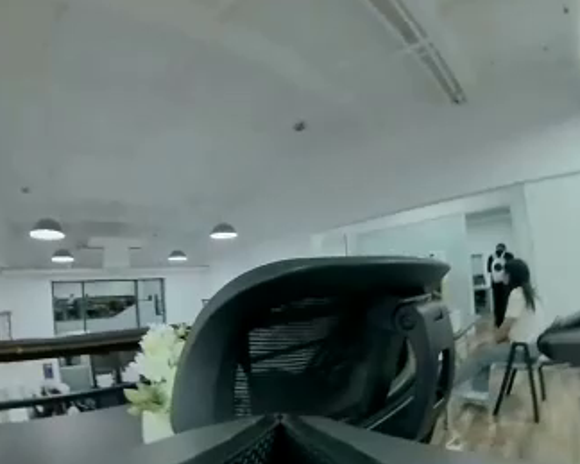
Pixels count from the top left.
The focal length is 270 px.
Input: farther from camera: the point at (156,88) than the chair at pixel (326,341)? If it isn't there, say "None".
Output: yes
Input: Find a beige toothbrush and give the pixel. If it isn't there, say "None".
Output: None
